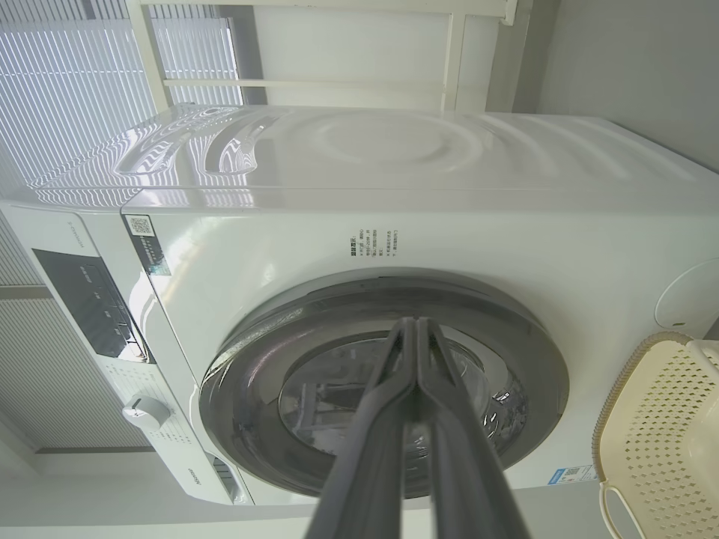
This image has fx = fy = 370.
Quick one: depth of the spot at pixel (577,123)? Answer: 0.607 m
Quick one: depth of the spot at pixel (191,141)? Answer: 0.484 m
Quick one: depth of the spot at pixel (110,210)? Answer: 0.342 m
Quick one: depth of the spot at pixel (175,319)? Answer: 0.412 m
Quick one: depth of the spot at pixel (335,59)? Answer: 1.006 m
